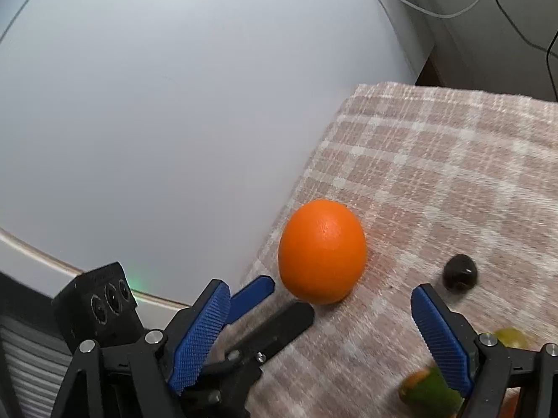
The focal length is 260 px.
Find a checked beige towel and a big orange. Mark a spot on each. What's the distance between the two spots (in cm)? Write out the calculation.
Checked beige towel: pixel (537, 189), depth ≈ 13.1 cm
Big orange: pixel (321, 246), depth ≈ 16.7 cm
Offset in the image plane ≈ 15.4 cm
Depth offset = 16.7 − 13.1 = 3.6 cm
Total distance = √(offset in the image plane² + depth offset²) = √(15.4² + 3.6²) = 15.8 cm
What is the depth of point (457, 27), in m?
0.335
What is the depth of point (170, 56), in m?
0.178
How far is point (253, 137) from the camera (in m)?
0.264
